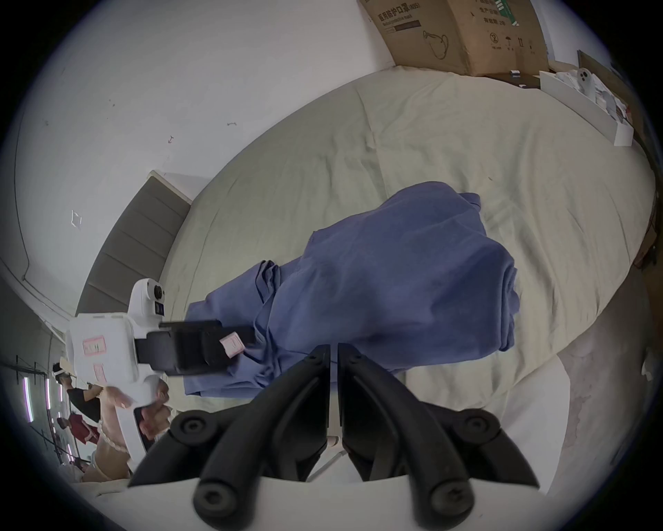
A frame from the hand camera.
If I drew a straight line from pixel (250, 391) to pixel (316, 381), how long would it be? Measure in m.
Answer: 0.169
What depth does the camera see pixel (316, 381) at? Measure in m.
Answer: 0.073
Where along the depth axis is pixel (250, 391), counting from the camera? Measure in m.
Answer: 0.183
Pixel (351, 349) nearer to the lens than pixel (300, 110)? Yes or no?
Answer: Yes
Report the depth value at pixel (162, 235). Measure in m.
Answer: 0.791
